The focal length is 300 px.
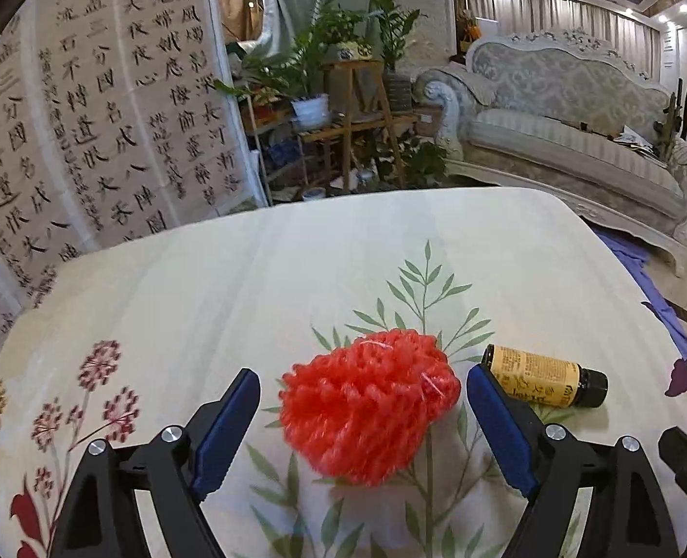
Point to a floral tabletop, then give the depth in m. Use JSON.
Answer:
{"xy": [188, 297], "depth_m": 0.217}

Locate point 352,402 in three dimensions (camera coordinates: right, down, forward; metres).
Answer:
(0.002, 0.035, 0.079)

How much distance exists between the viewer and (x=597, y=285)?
0.162 metres

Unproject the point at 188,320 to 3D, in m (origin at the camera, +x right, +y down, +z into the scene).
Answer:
(-0.115, 0.029, 0.198)

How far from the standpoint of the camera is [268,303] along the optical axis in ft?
0.654

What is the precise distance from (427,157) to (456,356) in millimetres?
1370

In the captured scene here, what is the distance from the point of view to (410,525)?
0.290 feet

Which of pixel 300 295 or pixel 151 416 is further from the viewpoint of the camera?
pixel 300 295

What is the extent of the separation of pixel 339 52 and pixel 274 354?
4.167ft

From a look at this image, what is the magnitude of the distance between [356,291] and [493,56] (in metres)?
2.220

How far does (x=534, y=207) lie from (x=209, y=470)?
0.318 metres

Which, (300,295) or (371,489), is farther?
(300,295)

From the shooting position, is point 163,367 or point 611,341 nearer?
point 611,341

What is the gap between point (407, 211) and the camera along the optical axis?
0.265 meters

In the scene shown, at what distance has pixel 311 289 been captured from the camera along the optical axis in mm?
204

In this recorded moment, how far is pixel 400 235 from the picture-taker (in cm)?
23.7

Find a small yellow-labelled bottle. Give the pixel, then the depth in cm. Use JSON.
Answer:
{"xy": [544, 377], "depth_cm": 10.7}

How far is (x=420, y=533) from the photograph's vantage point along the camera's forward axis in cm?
8.4

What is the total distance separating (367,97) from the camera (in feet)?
3.924
